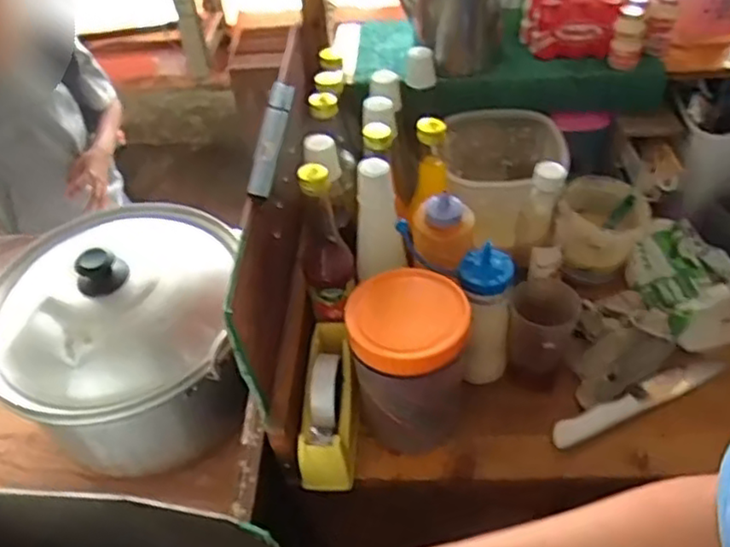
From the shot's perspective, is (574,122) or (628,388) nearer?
(628,388)

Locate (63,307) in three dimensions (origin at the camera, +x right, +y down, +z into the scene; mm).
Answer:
(-340, 38, 781)

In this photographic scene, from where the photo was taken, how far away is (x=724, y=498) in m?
0.395

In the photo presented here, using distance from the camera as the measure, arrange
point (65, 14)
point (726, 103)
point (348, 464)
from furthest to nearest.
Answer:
point (65, 14) > point (726, 103) > point (348, 464)

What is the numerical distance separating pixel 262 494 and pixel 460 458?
0.236 m

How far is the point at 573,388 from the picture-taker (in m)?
0.805

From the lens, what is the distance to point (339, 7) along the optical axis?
2382 millimetres

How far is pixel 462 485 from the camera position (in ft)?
2.511

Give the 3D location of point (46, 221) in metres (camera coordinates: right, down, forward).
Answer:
(-0.628, -0.102, 1.371)

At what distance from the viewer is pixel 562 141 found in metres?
0.919

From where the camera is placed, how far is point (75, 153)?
137.1 cm

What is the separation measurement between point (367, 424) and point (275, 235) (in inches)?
9.67

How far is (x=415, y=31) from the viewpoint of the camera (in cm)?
98.7

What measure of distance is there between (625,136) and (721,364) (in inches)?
13.04

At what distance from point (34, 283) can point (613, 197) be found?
2.570ft

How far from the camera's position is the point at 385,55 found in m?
1.005

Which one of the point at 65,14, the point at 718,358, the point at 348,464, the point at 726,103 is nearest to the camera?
the point at 348,464

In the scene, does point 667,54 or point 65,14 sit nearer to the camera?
point 667,54

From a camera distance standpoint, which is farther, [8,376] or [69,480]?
[69,480]

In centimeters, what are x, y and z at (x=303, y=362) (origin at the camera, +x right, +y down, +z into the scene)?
(-6.8, 9.9, 75.4)

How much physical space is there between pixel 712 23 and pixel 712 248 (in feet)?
0.993

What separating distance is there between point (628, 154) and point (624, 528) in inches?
25.04

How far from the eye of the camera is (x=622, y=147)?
92.7 cm
